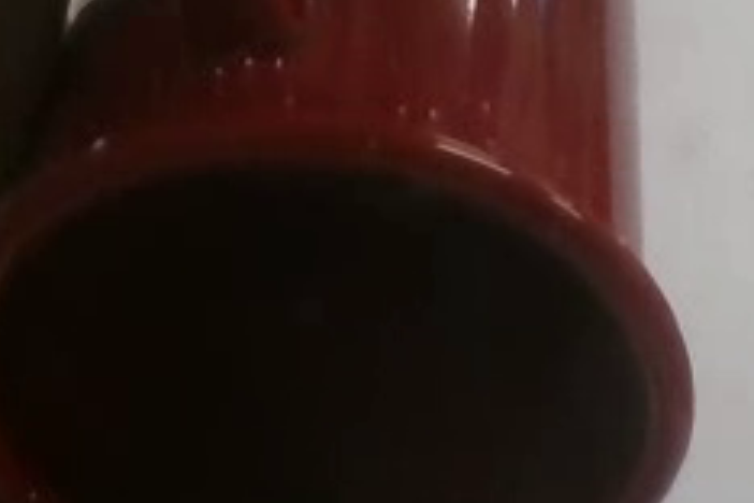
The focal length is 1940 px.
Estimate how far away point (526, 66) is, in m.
0.248
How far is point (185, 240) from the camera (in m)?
0.320
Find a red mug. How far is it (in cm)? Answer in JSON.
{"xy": [307, 330], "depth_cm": 31.6}
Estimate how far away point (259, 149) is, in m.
0.230
